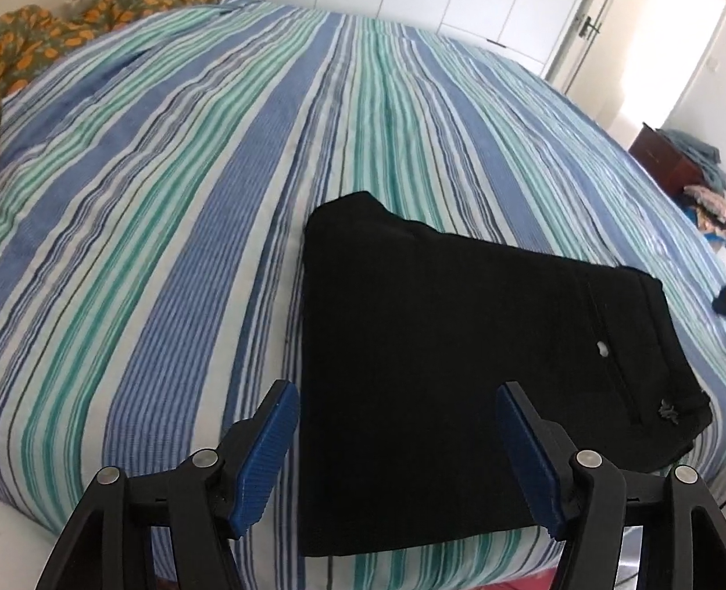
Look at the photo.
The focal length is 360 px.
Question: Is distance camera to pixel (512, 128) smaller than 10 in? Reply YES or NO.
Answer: NO

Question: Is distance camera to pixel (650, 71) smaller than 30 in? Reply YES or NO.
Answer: NO

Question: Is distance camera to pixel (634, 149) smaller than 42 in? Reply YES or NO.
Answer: NO

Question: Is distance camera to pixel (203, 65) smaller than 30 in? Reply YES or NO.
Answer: YES

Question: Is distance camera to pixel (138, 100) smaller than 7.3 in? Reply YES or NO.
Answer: NO

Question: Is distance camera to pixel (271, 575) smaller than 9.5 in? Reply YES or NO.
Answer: YES

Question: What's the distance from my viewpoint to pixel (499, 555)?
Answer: 6.2 in

